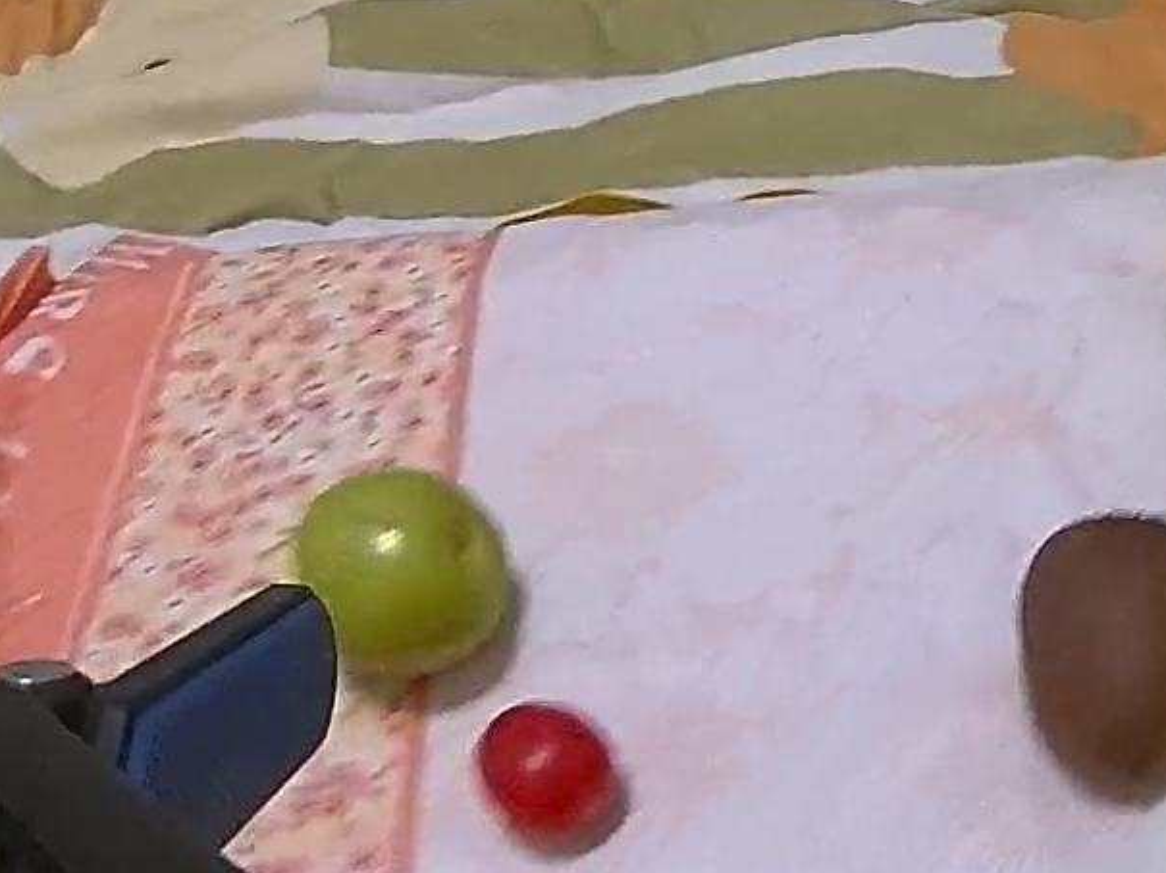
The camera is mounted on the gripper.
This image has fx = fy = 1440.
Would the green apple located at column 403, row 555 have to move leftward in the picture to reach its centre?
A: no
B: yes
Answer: A
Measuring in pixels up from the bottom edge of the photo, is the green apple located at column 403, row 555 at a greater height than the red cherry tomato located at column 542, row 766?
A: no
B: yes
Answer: B
